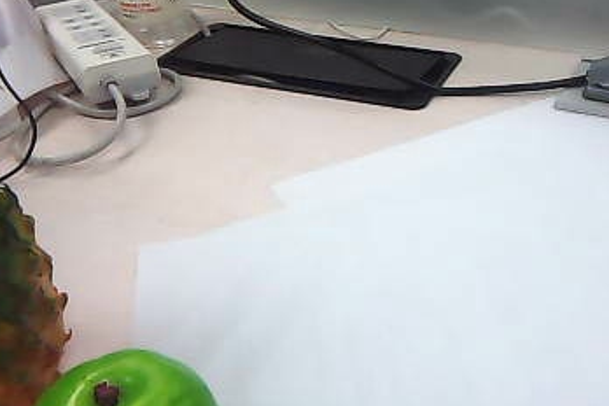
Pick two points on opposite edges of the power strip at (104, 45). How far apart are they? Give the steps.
True span ≈ 6.3 cm
Opposite edges: (66, 73), (125, 30)
Apparent span = √((125 - 66)² + (73 - 30)²) = 73 px
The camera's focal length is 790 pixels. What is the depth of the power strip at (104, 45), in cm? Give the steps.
Distance = focal length × true span / apparent span = 790 × 6.3 / 73 = 68.2 cm
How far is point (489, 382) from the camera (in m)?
0.385
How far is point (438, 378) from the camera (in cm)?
38.8
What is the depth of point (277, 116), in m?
0.629
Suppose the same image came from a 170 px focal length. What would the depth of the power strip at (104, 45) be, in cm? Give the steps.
Distance = focal length × true span / apparent span = 170 × 6.3 / 73 = 14.7 cm
